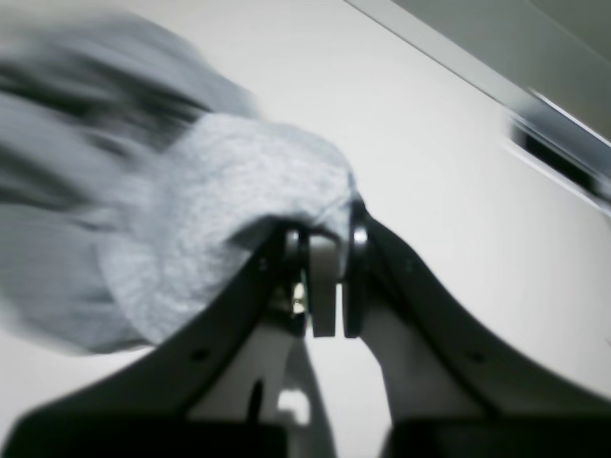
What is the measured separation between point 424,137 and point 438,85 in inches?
3.70

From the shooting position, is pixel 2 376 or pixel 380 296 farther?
pixel 2 376

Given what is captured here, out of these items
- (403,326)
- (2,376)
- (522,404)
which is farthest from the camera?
(2,376)

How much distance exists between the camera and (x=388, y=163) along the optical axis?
0.398m

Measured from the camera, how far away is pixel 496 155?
45.0 centimetres

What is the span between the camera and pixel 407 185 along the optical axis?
0.395 m

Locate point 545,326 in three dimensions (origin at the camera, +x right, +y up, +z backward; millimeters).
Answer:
(274, -112, -377)

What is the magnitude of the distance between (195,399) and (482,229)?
42.1 cm

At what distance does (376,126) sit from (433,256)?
0.166 metres

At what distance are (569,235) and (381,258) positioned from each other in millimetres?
486

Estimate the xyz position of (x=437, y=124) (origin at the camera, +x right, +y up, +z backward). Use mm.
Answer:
(171, 134, -439)

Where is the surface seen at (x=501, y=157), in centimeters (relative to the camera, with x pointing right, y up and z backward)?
(26.5, 9.7, -45.3)

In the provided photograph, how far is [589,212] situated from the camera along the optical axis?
0.464m

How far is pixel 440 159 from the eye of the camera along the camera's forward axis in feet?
1.382

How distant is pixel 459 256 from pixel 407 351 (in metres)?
0.347

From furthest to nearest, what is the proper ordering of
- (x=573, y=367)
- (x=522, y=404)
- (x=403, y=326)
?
1. (x=573, y=367)
2. (x=403, y=326)
3. (x=522, y=404)

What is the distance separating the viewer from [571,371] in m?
0.363

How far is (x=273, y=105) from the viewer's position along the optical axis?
1.230 ft

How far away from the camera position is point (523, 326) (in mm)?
369

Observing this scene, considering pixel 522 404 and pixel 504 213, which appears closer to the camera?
pixel 522 404

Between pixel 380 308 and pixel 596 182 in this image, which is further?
pixel 596 182

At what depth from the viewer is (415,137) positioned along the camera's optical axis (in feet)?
1.382
